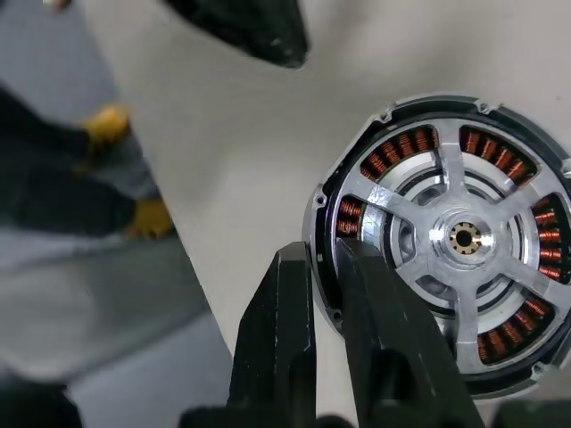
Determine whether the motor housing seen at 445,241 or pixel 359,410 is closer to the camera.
Should be pixel 359,410.
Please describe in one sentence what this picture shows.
A black gripper is positioned at the edge of a round metal motor with exposed copper windings on a pale table, while a person stands on the grey floor nearby.
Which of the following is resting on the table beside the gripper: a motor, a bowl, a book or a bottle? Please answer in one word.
Motor
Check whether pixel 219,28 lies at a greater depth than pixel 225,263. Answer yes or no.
No
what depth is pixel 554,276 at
95 millimetres, roughly.
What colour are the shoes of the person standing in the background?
Yellow-orange
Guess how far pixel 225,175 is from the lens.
About 154 millimetres from the camera.
